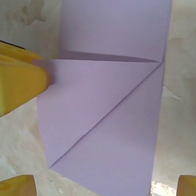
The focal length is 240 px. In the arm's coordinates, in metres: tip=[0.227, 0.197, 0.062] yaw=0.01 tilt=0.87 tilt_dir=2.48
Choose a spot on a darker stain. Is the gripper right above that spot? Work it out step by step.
Darker stain: pixel (33, 8)
Where the gripper would land: (170, 164)
Error right in the picture: about -0.139 m
Error up in the picture: about 0.129 m
Picture right, in the arm's axes = (cos(yaw), sin(yaw)) = (cos(0.01), sin(0.01)) = (1.000, 0.010)
Picture up, in the arm's axes = (-sin(yaw), cos(yaw)) = (-0.010, 1.000)
Move = error right * picture right + error up * picture up = -0.139 * (1.000, 0.010) + 0.129 * (-0.010, 1.000) = (-0.140, 0.128) m
Goal = tip + move = (0.227, 0.197) + (-0.140, 0.128) = (0.087, 0.325) m
Length of the move = sqrt((-0.140)^2 + 0.128^2) = 0.190 m
Lined up (within 0.02 m)? 0.190 >= 0.02, so no
